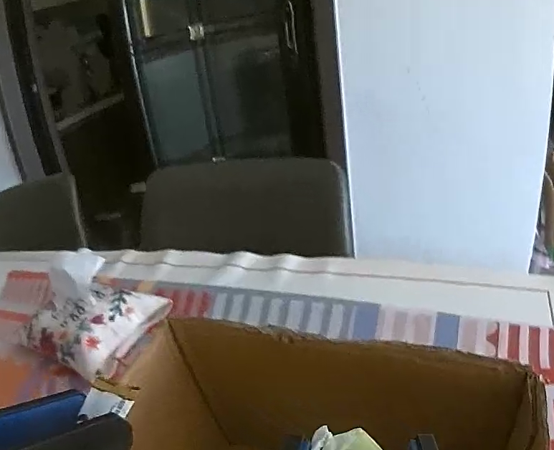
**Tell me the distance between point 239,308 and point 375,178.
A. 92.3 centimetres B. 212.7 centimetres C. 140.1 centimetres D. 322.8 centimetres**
A

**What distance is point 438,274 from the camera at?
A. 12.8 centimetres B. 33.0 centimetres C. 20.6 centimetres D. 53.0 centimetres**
D

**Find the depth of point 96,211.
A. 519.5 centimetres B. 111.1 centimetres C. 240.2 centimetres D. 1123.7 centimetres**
C

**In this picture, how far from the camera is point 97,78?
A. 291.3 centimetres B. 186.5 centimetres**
A

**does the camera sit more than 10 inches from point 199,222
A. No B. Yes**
B

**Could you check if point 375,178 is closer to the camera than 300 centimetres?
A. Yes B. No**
A

